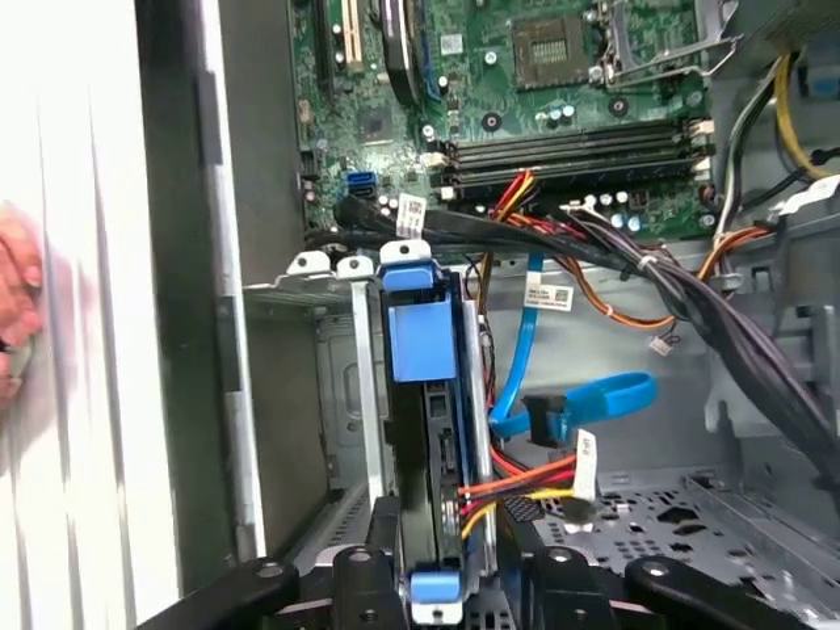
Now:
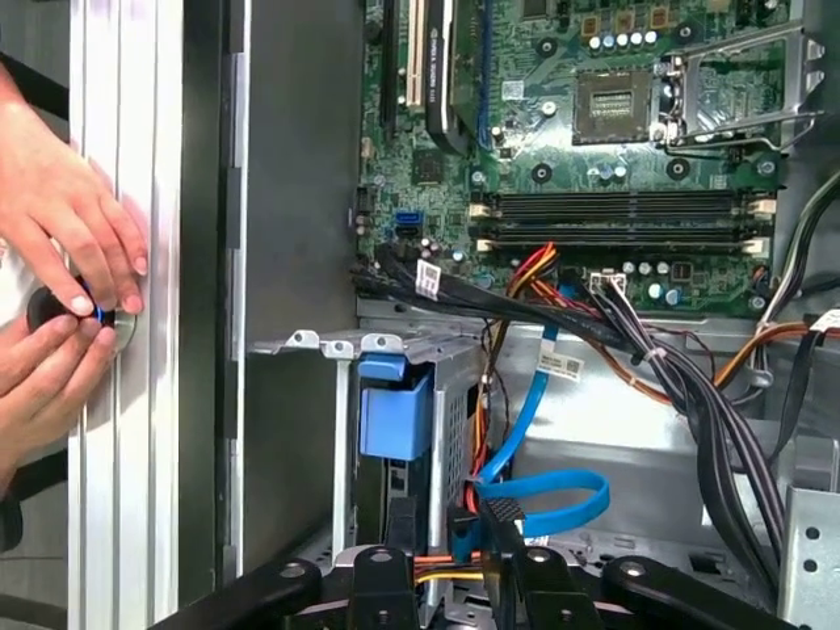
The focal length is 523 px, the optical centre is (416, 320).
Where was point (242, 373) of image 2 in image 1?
[241, 309]
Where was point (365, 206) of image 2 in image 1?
[312, 171]
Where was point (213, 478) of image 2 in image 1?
[218, 441]
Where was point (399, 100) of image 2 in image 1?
[337, 59]
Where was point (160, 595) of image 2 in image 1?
out of view
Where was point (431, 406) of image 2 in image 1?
[461, 320]
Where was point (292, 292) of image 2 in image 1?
[264, 241]
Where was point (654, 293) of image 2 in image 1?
[616, 223]
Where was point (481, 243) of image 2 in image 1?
[444, 190]
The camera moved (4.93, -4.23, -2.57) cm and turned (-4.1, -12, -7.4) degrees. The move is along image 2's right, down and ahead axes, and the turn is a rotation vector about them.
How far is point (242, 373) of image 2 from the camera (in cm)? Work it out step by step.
Same point in image 1: (241, 309)
Lens distortion: small
Corrected for the turn = (241, 309) rotated by (4.1, 12, 7.4) degrees = (361, 258)
Shift in x = 361 − 242 = 119 px
Pixels from centre = 361 − 416 = -55 px
Depth = (focal length × move right − pixels from centre × move ahead) / shift = (523 × 4.93 − (-55) × (-2.57)) / 119 = (2578.39 − 141.35) / 119 = 2437.04 / 119 = 20.5 cm
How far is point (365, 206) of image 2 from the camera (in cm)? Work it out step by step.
Same point in image 1: (312, 171)
Lens distortion: small
Corrected for the turn = (312, 171) rotated by (4.1, 12, 7.4) degrees = (444, 127)
Shift in x = 444 − 365 = 79 px
Pixels from centre = 444 − 416 = 28 px
Depth = (focal length × move right − pixels from centre × move ahead) / shift = (523 × 4.93 − 28 × (-2.57)) / 79 = (2578.39 − (-71.96)) / 79 = 2650.35 / 79 = 33.5 cm
